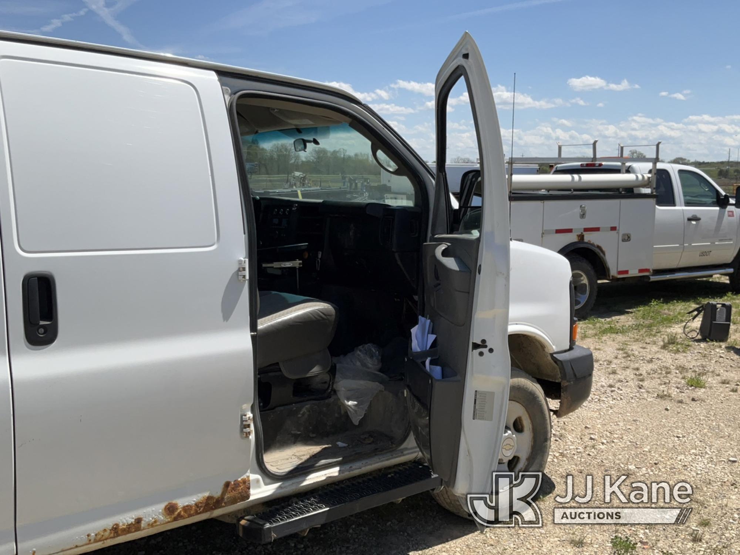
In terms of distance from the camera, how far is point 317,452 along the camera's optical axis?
322 cm

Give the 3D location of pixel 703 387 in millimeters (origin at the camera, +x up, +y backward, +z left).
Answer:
(-971, -5867, -2949)

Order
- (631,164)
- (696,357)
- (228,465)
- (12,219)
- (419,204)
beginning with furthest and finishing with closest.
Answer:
(631,164)
(696,357)
(419,204)
(228,465)
(12,219)

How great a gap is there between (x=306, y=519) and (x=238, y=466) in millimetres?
388

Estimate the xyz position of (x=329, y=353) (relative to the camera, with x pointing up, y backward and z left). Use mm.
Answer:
(-419, -3637, 222)

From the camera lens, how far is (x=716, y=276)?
12.4 m

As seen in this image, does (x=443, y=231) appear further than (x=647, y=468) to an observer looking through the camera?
No

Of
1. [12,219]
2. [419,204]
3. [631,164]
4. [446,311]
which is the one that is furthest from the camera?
[631,164]

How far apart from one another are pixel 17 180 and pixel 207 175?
2.16ft

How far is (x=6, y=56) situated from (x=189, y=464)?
1.57 metres

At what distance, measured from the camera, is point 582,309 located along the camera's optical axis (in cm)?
865

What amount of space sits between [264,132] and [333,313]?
57.0 inches

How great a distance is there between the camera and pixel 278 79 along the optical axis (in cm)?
294

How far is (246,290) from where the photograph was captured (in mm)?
2609

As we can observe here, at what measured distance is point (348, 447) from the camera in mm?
3299

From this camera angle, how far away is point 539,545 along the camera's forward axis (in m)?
3.45

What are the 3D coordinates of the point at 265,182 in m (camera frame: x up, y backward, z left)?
(0.63, -4.39, 0.69)

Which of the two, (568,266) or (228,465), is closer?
(228,465)

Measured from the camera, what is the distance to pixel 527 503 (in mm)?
3820

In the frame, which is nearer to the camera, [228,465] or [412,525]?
[228,465]

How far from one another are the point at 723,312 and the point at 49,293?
718cm

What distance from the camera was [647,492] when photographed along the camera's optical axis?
4.01m

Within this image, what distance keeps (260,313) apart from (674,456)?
3.11 metres
